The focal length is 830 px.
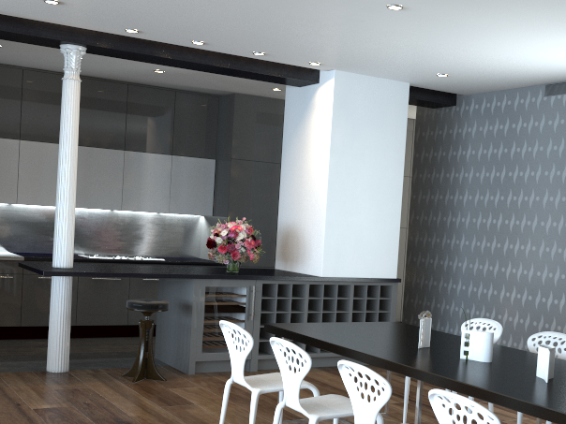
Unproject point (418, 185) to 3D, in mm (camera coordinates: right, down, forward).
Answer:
(1623, -314, 9925)

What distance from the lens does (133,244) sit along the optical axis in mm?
10507

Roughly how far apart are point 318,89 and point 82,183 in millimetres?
3108

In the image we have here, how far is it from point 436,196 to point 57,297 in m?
4.46

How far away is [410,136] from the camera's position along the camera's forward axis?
1157 centimetres

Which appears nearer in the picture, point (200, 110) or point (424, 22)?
point (424, 22)

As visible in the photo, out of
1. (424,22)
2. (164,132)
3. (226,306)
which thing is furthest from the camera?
(164,132)

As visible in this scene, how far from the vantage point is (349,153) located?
840 cm

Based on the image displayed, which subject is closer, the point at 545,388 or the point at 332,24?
the point at 545,388

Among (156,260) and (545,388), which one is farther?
(156,260)

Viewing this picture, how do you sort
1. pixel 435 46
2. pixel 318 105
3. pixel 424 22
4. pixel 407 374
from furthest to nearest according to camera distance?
pixel 318 105, pixel 435 46, pixel 424 22, pixel 407 374

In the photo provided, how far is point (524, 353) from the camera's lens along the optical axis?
5224mm

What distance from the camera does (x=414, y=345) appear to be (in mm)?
5285

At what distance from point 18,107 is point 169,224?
235 centimetres

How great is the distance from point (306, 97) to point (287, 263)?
1761 millimetres

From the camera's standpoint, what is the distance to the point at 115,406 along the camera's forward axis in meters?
6.26

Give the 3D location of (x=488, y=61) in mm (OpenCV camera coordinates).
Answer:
(1818, -1331, 7350)

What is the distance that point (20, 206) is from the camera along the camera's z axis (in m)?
9.84

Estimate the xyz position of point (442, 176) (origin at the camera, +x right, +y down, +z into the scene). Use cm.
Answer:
(184, -41, 954)

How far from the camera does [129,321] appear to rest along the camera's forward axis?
31.8ft

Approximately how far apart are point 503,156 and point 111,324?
476 centimetres

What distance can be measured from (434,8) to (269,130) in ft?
16.2

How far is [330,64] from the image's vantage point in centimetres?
802
